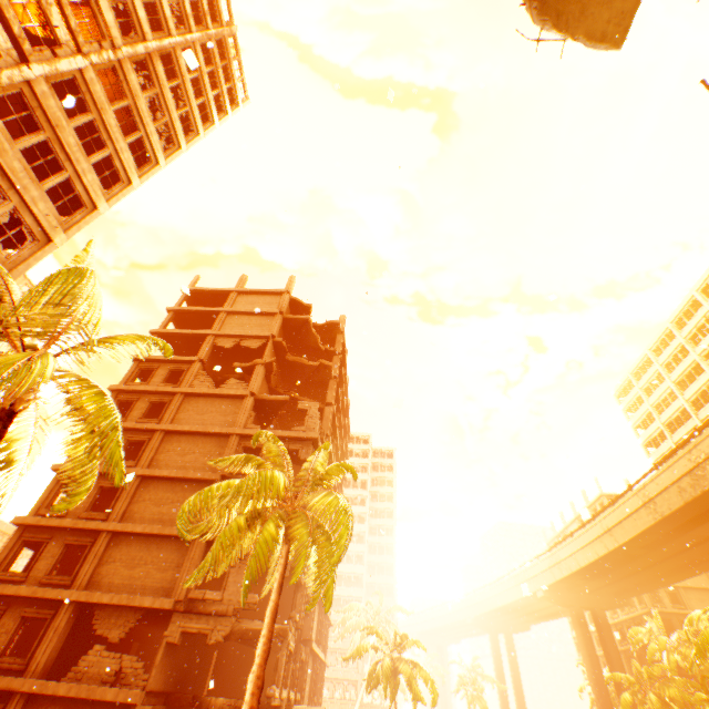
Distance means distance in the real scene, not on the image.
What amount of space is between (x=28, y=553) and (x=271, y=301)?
7364 centimetres

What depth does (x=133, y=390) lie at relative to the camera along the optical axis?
83.9 feet

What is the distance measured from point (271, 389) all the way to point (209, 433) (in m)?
7.12

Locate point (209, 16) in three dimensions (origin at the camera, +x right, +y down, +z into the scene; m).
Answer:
(-10.28, -24.06, 25.20)

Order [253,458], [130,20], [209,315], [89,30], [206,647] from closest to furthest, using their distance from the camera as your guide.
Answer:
[253,458] < [89,30] < [130,20] < [206,647] < [209,315]

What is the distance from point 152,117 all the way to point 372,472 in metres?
64.2

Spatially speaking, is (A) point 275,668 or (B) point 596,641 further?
(B) point 596,641

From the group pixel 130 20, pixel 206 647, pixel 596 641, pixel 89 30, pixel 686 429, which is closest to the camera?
pixel 89 30

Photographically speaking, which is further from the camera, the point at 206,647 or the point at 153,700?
the point at 206,647

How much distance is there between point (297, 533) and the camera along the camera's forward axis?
455 inches

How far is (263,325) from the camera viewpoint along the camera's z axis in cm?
3089

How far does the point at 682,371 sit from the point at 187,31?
200 ft

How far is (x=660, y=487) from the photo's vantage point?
1126 inches

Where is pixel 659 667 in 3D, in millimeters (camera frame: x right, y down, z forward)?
(29272, 30016, 34000)

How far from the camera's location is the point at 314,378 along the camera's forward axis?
32.7m

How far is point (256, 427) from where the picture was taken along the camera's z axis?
919 inches

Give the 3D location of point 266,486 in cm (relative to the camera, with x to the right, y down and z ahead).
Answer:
(-270, 406, 1088)

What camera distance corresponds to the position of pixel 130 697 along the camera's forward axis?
1419 centimetres

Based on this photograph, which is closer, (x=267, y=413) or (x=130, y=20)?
(x=130, y=20)

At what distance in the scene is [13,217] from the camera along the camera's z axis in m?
13.6

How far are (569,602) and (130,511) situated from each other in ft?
173

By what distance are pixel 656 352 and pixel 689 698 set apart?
3748 centimetres

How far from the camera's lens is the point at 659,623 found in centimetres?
4222
